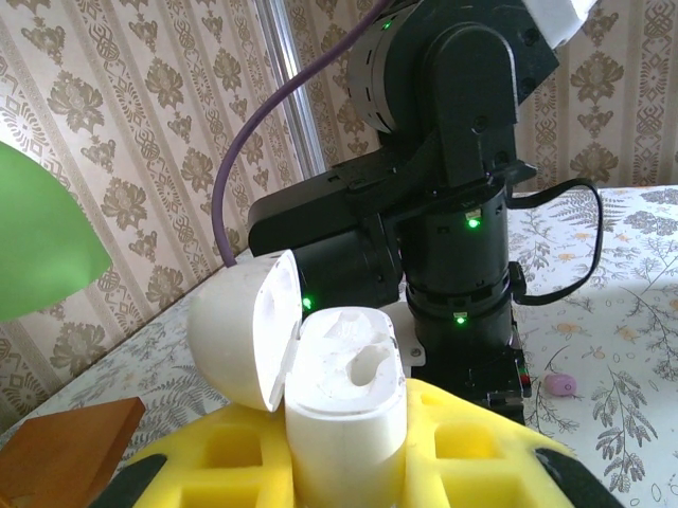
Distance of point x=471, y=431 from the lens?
68 mm
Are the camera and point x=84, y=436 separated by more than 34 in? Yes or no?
no
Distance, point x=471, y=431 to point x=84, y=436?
421 mm
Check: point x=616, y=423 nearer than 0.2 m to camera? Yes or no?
no
